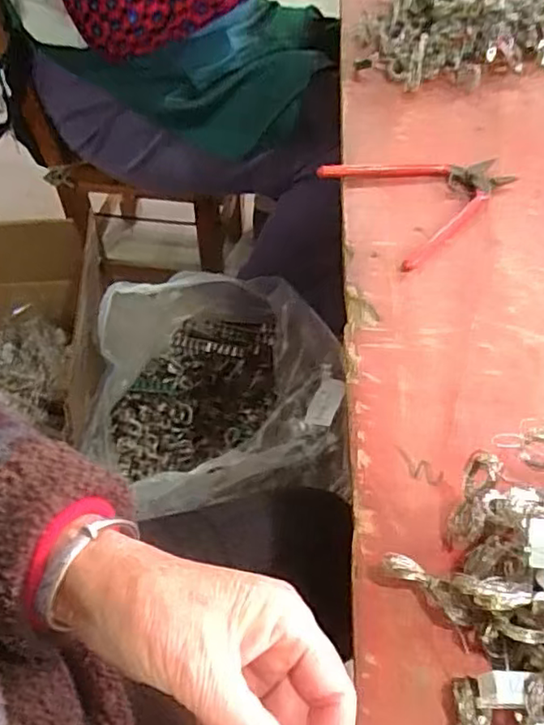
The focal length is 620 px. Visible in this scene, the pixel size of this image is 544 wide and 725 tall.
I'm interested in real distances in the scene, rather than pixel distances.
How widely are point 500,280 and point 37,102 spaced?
2.601 ft

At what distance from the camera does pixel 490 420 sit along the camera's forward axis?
1.250ft

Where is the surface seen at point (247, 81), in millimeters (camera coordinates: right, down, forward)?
(-36, -380, 864)

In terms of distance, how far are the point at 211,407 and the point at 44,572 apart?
61.9cm

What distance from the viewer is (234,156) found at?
868mm

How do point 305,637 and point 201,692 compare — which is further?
point 305,637

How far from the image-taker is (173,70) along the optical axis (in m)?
0.80

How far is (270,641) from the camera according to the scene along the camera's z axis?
24.0cm

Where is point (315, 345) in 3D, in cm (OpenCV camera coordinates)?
(5.6, -2.1, 84.4)

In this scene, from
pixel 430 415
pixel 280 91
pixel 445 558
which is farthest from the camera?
pixel 280 91

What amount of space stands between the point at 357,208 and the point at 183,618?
0.38m

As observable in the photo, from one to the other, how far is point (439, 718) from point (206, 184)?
806 millimetres

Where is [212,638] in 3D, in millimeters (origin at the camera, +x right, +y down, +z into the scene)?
(-22, 104, 225)

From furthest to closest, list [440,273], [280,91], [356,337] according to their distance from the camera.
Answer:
[280,91], [440,273], [356,337]

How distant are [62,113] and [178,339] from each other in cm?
38.2

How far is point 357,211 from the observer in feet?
1.70

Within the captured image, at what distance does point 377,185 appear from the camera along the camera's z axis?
54.0cm

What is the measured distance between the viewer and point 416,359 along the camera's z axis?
412mm

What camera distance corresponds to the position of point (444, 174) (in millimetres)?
544

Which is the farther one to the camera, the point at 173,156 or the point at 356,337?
the point at 173,156

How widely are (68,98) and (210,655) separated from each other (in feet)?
2.87

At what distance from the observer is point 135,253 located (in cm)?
139.6

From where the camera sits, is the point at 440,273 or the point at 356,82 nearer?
the point at 440,273
